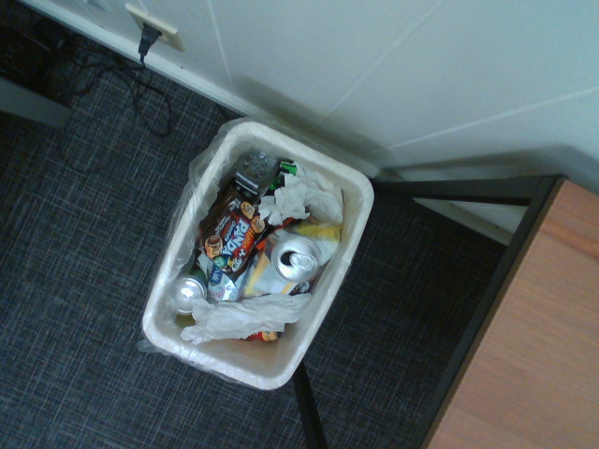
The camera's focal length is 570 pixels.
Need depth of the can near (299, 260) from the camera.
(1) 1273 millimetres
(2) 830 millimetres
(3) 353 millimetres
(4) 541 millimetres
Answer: 2
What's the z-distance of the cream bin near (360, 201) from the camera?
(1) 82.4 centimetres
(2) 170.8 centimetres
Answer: 1
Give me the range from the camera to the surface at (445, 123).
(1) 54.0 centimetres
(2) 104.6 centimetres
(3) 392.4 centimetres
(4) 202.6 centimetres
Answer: 1
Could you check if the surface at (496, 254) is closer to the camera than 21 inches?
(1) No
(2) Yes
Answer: 1
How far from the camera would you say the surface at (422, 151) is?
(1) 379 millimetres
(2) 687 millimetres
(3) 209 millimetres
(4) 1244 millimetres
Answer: 2
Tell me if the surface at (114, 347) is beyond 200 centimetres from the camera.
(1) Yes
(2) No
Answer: 2
